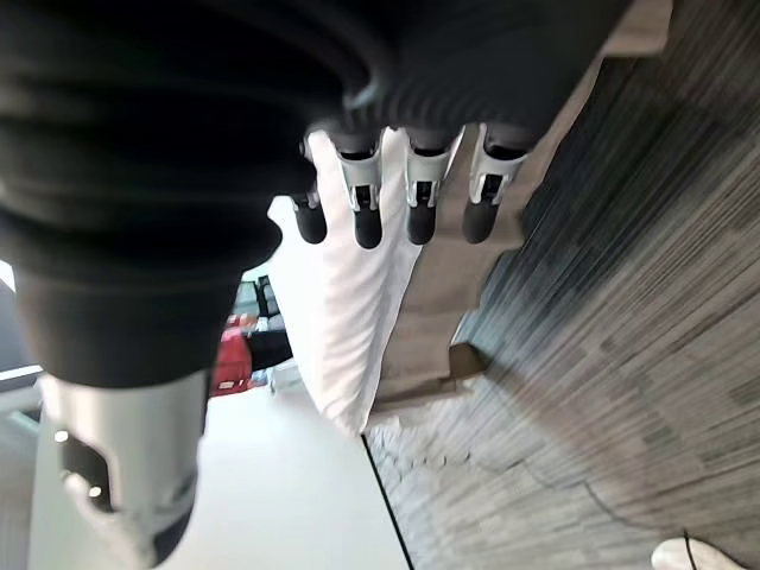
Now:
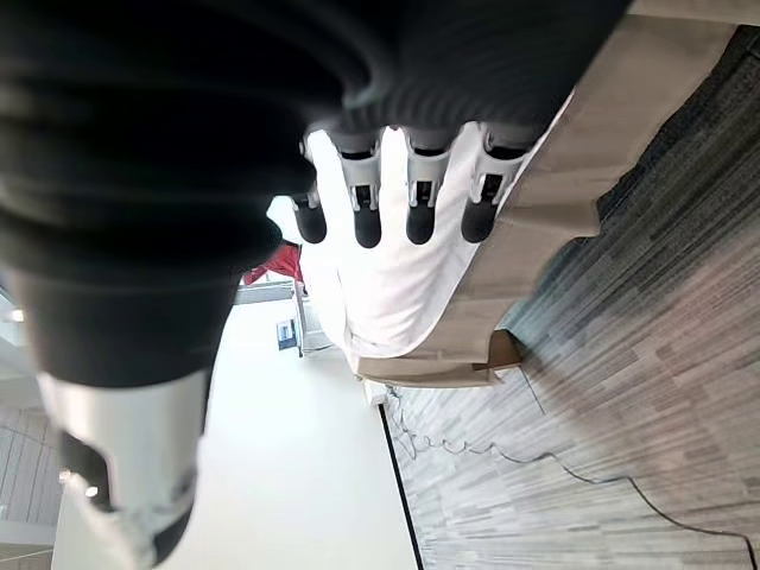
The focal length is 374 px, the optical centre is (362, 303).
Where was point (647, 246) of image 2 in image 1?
[575, 250]
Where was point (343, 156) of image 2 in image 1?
on the gripper
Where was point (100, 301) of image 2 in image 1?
on the gripper
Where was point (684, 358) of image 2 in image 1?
[625, 348]
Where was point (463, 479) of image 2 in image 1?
[449, 494]
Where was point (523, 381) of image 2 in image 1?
[489, 389]
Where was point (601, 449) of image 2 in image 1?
[569, 445]
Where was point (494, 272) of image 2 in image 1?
[439, 291]
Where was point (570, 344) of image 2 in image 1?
[525, 348]
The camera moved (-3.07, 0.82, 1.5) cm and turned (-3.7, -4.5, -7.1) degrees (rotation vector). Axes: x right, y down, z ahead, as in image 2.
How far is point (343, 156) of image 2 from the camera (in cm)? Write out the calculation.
Match in image 1: it moves with the camera, so can't triangulate
Estimated depth ≈ 13.4 cm
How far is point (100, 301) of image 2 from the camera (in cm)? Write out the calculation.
Match in image 1: it moves with the camera, so can't triangulate
Estimated depth ≈ 6.3 cm
